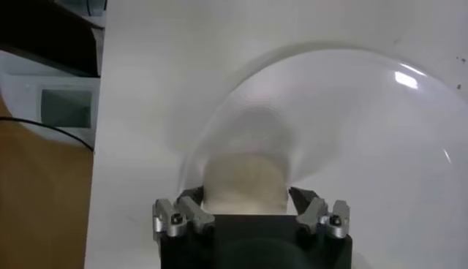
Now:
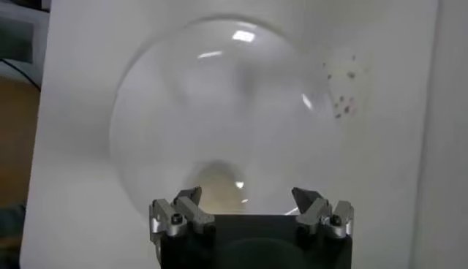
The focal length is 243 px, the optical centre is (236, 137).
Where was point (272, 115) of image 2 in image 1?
[394, 172]
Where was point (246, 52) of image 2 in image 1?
[346, 90]
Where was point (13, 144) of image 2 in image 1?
[75, 206]
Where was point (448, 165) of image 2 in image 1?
out of view
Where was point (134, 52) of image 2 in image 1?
[199, 112]
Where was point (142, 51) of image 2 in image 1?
[208, 109]
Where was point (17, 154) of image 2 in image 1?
[78, 216]
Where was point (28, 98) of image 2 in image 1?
[87, 159]
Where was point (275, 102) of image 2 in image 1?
[396, 153]
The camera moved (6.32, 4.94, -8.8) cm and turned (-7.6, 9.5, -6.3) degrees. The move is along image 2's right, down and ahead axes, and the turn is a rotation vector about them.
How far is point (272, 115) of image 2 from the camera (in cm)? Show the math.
In image 1: (394, 172)
Lens distortion: small
Without the rotation = (394, 172) rotated by (7.6, -9.5, 6.3) degrees = (338, 151)
Parallax in x = 338 − 272 = 66 px
Pixels from centre = 338 − 236 = 102 px
Depth = (focal length × move right − pixels from centre × move ahead) / parallax = (243 × 6.32 − 102 × (-8.8)) / 66 = (1535.76 − (-897.6)) / 66 = 2433.36 / 66 = 36.9 cm
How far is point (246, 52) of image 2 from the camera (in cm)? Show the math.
In image 1: (346, 90)
Lens distortion: small
Without the rotation = (346, 90) rotated by (7.6, -9.5, 6.3) degrees = (309, 69)
Parallax in x = 309 − 246 = 63 px
Pixels from centre = 309 − 236 = 73 px
Depth = (focal length × move right − pixels from centre × move ahead) / parallax = (243 × 6.32 − 73 × (-8.8)) / 63 = (1535.76 − (-642.4)) / 63 = 2178.16 / 63 = 34.6 cm
